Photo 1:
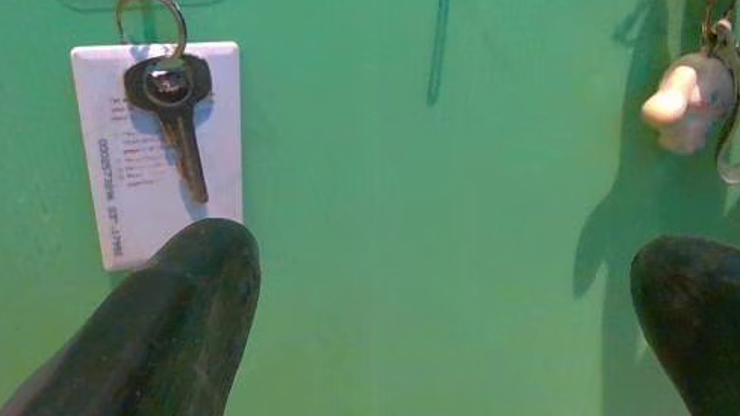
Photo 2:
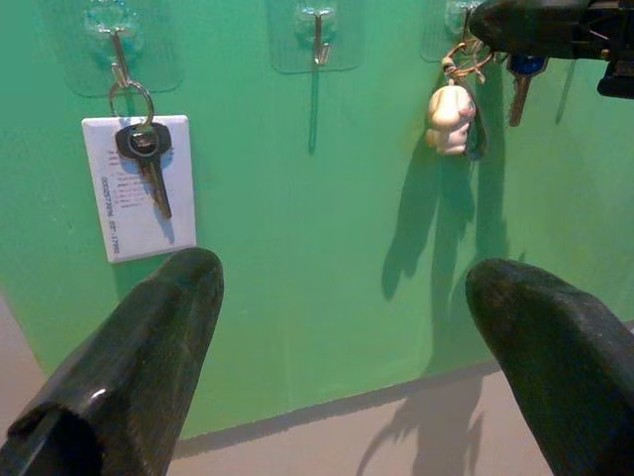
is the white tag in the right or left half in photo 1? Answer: left
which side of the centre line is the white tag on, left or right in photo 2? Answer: left
